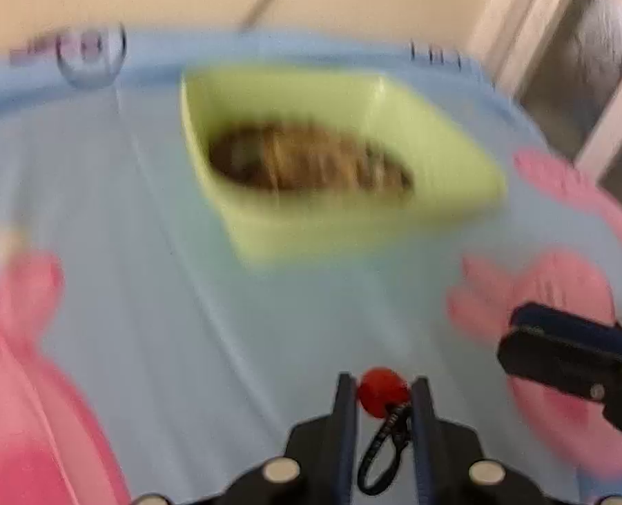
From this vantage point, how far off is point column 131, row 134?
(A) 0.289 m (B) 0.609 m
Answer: (A) 0.289 m
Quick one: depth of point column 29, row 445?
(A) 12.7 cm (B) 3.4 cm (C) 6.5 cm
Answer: (A) 12.7 cm
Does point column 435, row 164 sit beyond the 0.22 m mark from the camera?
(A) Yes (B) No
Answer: (A) Yes
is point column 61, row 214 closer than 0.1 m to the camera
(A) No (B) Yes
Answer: (A) No
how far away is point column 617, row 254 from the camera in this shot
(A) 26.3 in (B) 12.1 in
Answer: (B) 12.1 in
